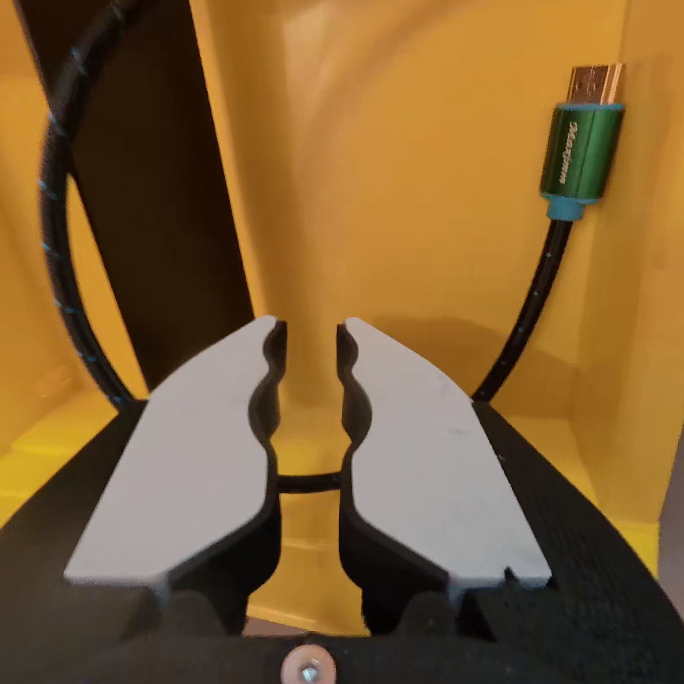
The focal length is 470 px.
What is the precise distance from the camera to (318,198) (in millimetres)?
183

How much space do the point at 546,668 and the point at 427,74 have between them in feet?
0.525

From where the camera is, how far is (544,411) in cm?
19.8

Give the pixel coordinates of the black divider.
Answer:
[129,113]

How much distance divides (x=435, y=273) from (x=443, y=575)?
13.7cm

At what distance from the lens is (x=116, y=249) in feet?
0.407

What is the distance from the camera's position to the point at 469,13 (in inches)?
5.73

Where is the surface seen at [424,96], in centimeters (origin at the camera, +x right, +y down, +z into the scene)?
(2.6, -8.1, 15.8)

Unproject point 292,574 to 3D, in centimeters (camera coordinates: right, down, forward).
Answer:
(-1.7, 7.9, 15.5)

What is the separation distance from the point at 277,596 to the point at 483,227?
14.5 cm

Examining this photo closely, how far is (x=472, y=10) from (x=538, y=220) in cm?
6.8

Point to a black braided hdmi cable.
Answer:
(69, 137)

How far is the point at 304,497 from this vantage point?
181 mm

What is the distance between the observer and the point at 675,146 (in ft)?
0.367

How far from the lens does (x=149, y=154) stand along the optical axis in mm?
136

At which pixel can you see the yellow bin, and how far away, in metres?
[436, 113], 0.160 metres

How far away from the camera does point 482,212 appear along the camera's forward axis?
171 millimetres
